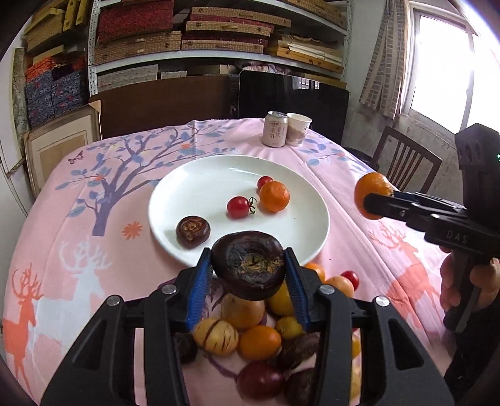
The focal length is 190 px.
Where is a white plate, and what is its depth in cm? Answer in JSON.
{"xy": [200, 187], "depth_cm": 31.8}
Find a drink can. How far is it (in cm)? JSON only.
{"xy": [274, 129], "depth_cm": 47.1}
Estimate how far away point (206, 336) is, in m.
0.13
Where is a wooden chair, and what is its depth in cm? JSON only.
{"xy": [406, 169], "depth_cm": 70.4}
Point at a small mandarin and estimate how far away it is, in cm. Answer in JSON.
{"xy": [274, 197], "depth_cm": 27.3}
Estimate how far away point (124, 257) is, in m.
0.21
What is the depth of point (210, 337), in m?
0.13
